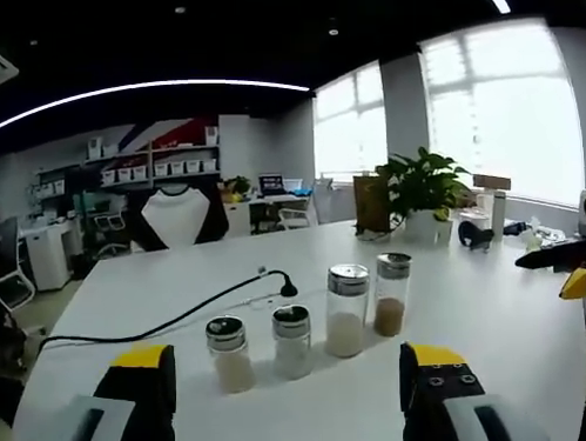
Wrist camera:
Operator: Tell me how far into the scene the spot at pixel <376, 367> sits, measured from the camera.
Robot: 27.2 centimetres
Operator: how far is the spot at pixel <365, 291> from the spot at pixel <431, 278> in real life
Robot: 36.2 centimetres
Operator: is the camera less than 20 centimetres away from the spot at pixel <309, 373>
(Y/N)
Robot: N
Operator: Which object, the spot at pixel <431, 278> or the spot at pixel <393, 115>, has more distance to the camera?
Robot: The spot at pixel <393, 115>
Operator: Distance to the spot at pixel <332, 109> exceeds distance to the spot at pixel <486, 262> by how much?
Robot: 315.1 centimetres
